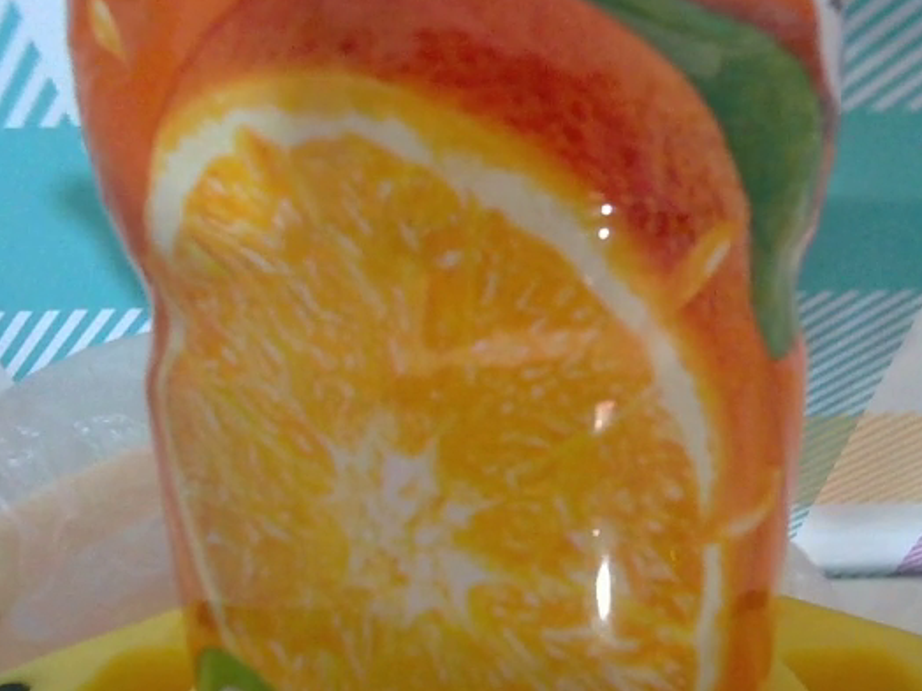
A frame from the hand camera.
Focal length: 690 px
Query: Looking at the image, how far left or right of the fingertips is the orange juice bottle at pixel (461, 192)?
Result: 3 millimeters left
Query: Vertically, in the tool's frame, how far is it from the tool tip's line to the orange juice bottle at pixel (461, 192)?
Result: 59 millimeters up
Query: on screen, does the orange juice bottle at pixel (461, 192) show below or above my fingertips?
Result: above
